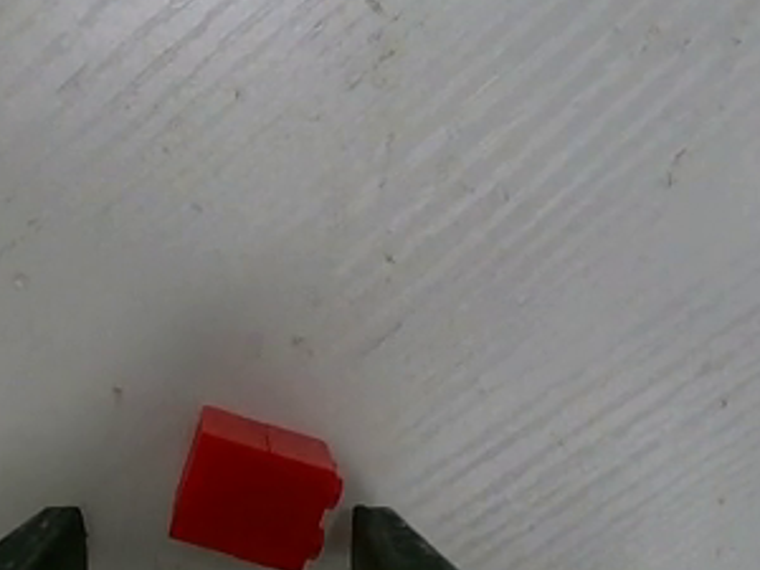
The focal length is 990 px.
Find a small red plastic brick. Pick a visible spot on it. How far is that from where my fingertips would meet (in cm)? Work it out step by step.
Where the fingertips would meet: pixel (211, 527), depth ≈ 14.9 cm
Small red plastic brick: pixel (257, 487), depth ≈ 13.5 cm
Forward = object depth - fingertip depth = 13.5 - 14.9 = -1.4 cm
Right of the fingertips ≈ 0.7 cm
Down from the fingertips ≈ -0.7 cm
Straight-line distance = √(forward² + right² + down²) = √((-1.4)² + 0.7² + (-0.7)²) = 1.7 cm
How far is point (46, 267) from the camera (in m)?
0.14
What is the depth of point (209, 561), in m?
0.15
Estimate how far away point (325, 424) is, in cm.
14.6
